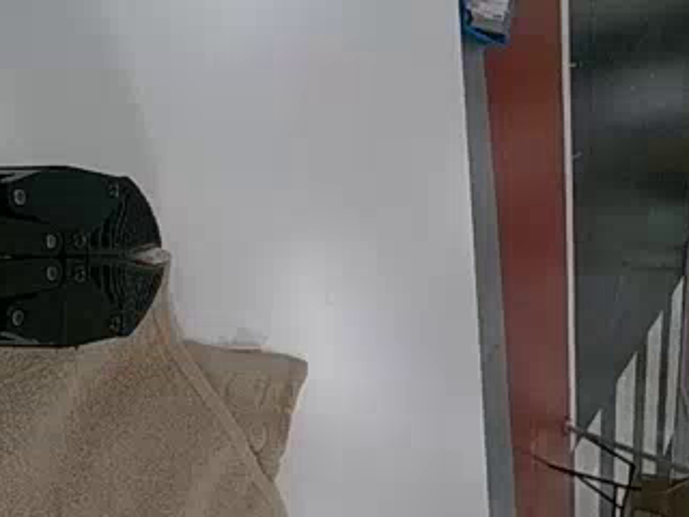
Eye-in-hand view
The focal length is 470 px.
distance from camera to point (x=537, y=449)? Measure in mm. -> Roughly 2971 mm.
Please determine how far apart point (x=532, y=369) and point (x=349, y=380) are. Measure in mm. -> Roughly 2673 mm.
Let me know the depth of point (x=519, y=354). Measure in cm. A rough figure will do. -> Roughly 261 cm.
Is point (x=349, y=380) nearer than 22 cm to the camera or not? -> Nope.
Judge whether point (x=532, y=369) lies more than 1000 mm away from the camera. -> Yep.
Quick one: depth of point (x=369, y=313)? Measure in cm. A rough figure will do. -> Roughly 40 cm.
